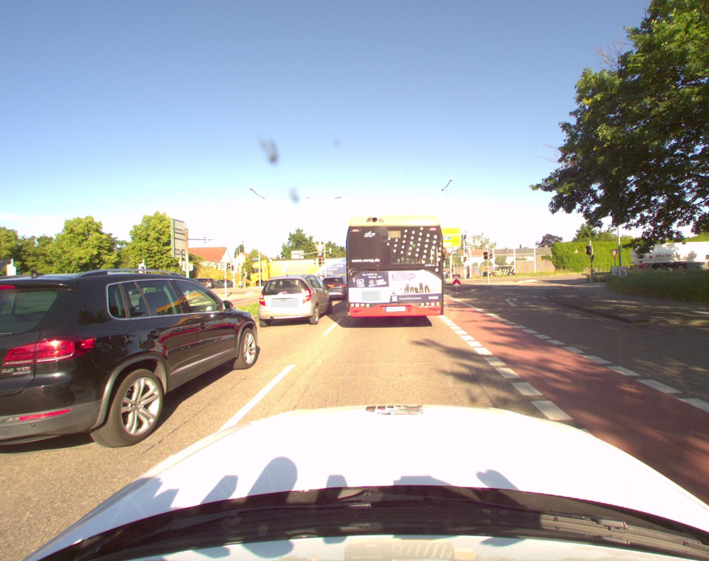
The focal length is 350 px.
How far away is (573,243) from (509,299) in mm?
55236

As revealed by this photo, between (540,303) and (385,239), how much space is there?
999 cm

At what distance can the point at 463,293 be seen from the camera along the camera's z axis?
73.7 feet

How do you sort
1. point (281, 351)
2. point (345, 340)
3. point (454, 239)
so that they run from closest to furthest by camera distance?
point (281, 351) < point (345, 340) < point (454, 239)

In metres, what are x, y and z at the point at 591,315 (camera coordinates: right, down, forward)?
(7.76, 1.15, 10.78)

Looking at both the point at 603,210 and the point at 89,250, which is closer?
the point at 603,210

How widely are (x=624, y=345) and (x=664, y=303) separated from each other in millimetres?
7458

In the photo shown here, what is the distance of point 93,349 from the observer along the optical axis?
3415mm

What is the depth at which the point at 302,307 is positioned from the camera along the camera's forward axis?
1070cm

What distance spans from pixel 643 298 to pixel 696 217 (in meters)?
4.71

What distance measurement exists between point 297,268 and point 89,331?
49.2 m

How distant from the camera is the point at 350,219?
9.32m

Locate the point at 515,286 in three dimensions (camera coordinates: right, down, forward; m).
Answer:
(13.01, 0.49, 27.12)

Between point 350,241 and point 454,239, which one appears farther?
point 454,239

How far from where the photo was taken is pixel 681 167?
1018 cm

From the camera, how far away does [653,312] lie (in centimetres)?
971

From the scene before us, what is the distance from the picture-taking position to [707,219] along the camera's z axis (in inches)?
559

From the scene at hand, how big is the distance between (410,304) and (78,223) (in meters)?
68.7

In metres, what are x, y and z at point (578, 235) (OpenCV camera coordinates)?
(44.67, -8.85, 65.41)

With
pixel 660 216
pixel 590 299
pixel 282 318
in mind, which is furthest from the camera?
pixel 660 216

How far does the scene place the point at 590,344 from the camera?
676 cm

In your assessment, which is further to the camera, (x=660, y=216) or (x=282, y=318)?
(x=660, y=216)

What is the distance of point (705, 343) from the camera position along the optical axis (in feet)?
21.5
